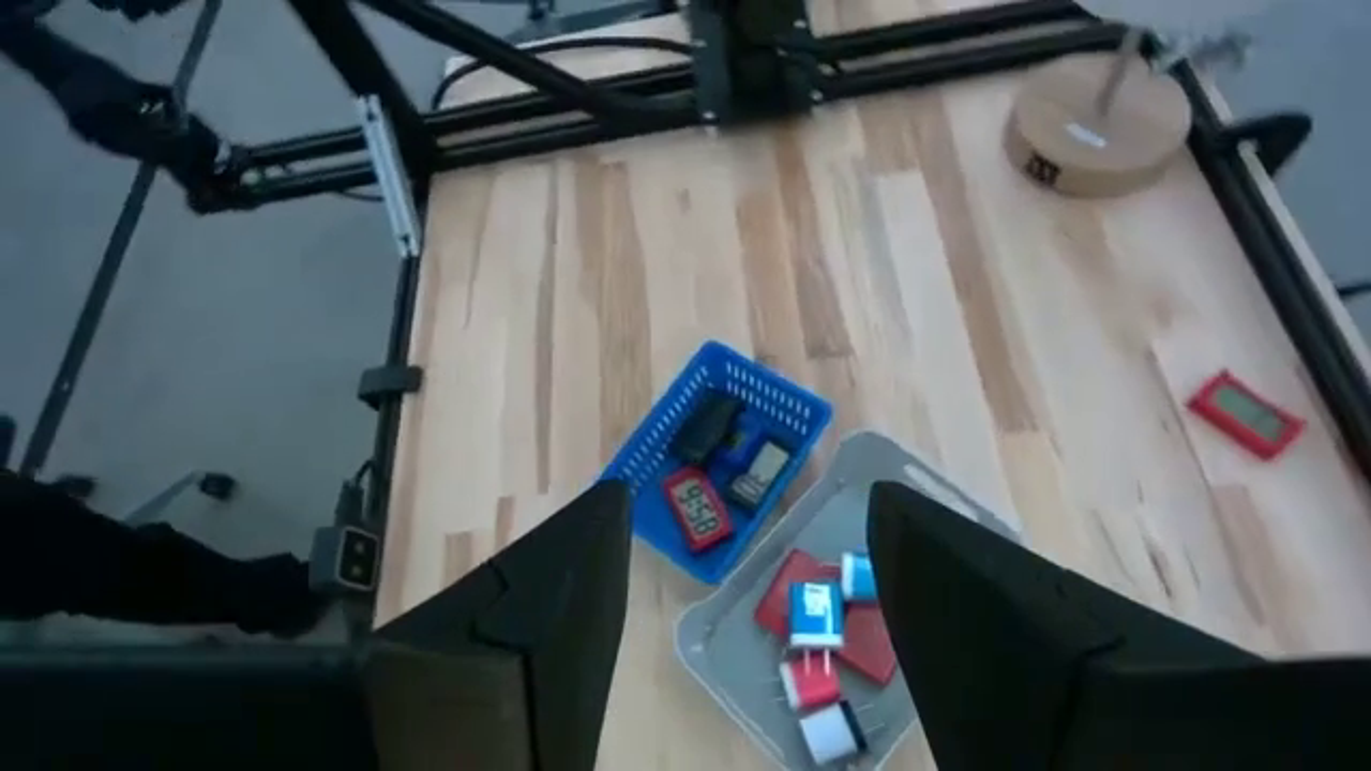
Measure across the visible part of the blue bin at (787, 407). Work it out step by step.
Actual size ≈ 16.1 cm
Edge pixels: (653, 544), (769, 369)
Size in pixels = √((769 - 653)² + (544 - 369)²) = 210 px
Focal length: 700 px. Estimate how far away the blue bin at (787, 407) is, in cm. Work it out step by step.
Depth = focal length × actual size / size in pixels = 700 × 16.1 / 210 = 53.7 cm
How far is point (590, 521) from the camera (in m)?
0.087
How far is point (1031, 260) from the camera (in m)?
0.588
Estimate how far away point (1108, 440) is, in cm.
51.3
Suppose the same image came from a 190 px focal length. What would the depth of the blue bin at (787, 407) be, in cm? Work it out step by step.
Depth = focal length × actual size / size in pixels = 190 × 16.1 / 210 = 14.6 cm
